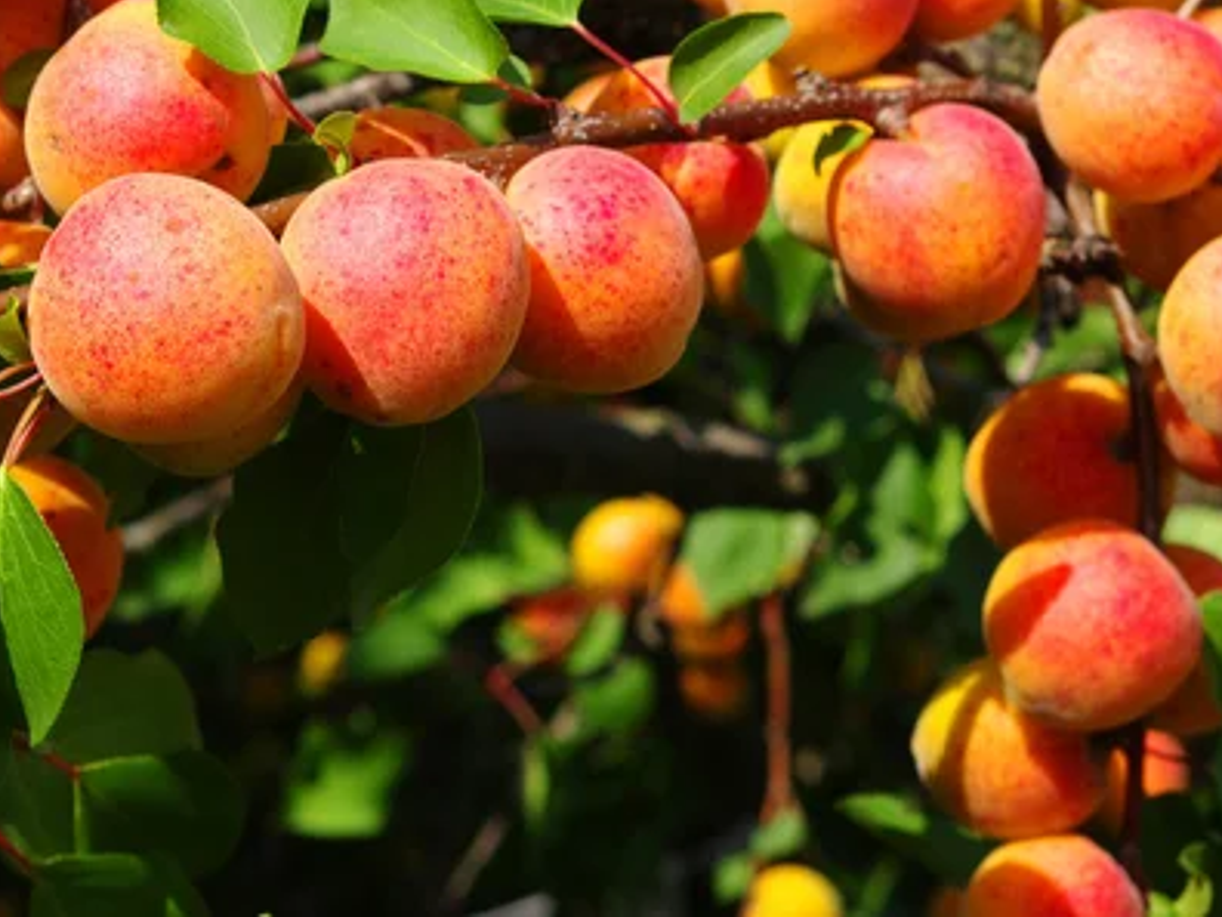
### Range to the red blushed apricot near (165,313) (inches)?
19.8 in

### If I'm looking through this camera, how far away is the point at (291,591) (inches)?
22.9 in

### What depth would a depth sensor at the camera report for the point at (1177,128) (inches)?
24.9 in

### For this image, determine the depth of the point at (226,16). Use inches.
22.0 in

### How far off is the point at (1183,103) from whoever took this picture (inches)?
25.0 in

